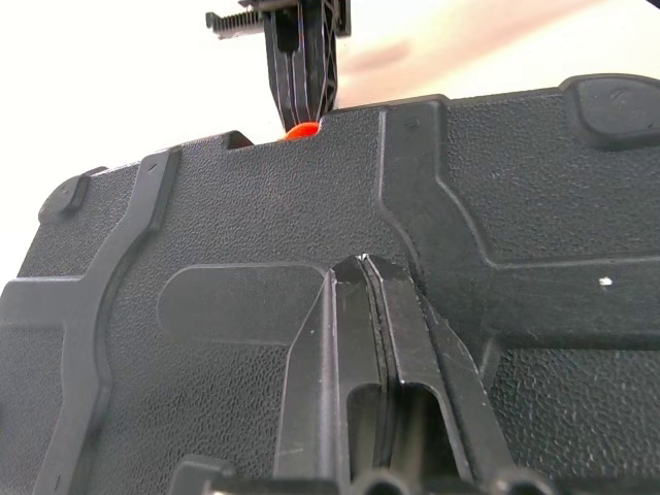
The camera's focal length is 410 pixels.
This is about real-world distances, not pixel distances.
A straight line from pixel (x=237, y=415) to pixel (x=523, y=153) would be 0.113 meters long.
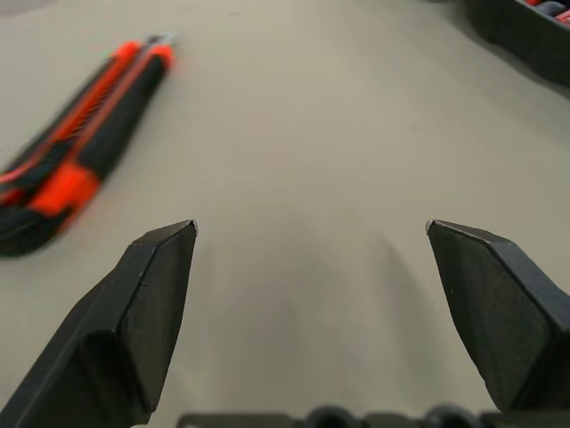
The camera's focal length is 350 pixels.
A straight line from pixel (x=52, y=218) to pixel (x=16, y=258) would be 0.024 meters long.
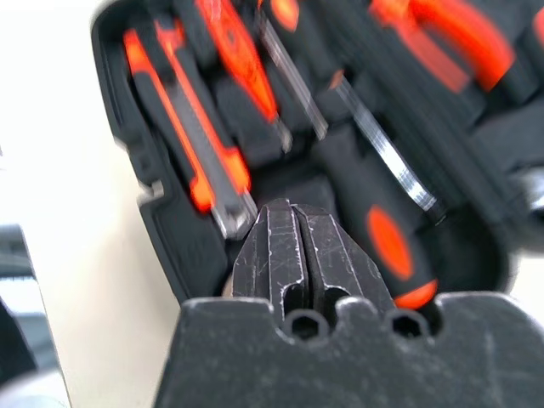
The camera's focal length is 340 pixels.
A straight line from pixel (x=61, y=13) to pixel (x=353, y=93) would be 0.219 meters long.
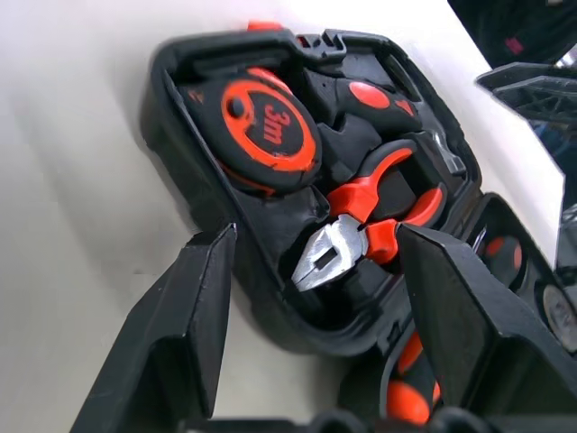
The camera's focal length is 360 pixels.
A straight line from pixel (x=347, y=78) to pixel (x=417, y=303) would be 0.172 meters long.
